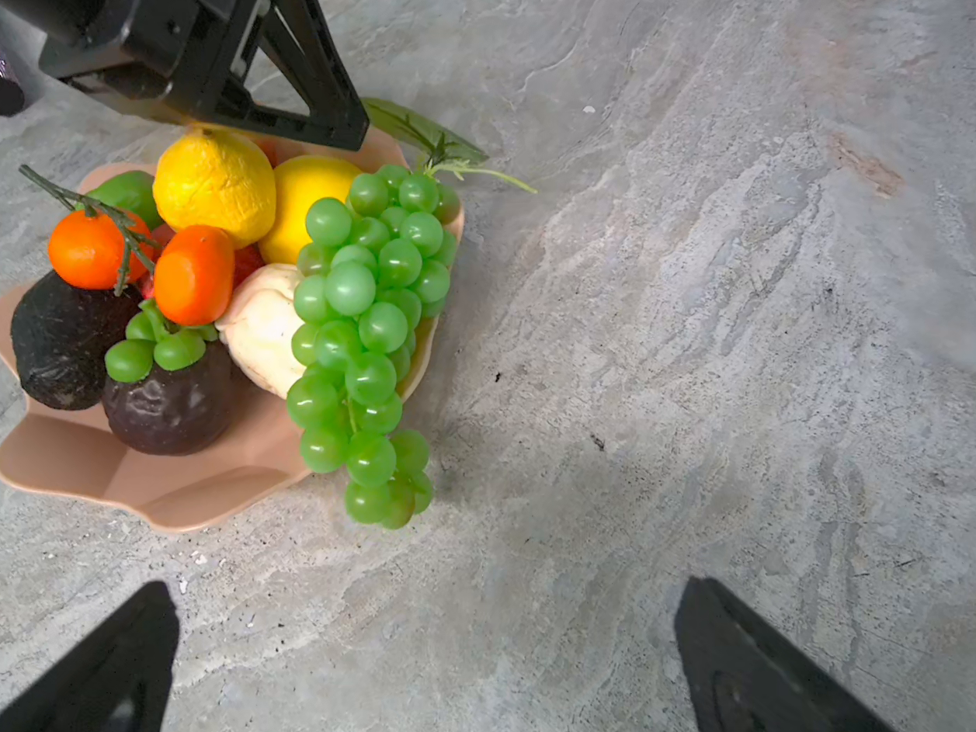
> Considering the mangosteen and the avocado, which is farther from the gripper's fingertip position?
avocado
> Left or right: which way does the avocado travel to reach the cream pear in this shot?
right
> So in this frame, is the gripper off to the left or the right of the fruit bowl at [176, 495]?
right
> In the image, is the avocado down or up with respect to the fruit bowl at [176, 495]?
up
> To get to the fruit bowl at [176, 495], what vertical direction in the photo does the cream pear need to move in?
down
